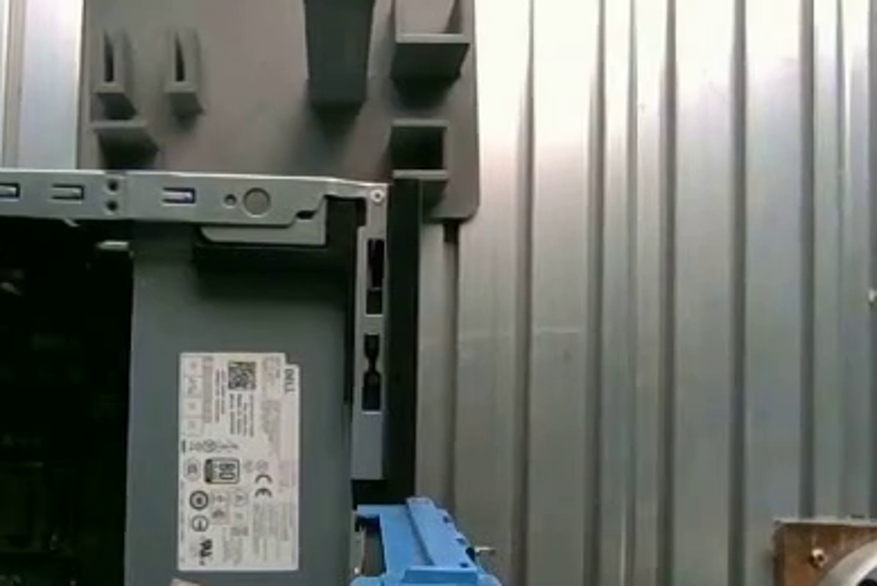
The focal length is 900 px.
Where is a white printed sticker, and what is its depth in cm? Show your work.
Pixel: (236, 397)
Opposite edges: (237, 572), (241, 355)
Size in pixels = sqrt((241 - 237)^2 + (572 - 355)^2) = 217 px
True size ≈ 7.7 cm
Depth = focal length * true size / size in pixels = 900 * 7.7 / 217 = 31.9 cm
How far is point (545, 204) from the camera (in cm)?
48.8
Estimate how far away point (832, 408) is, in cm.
49.0
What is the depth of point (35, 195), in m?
0.303
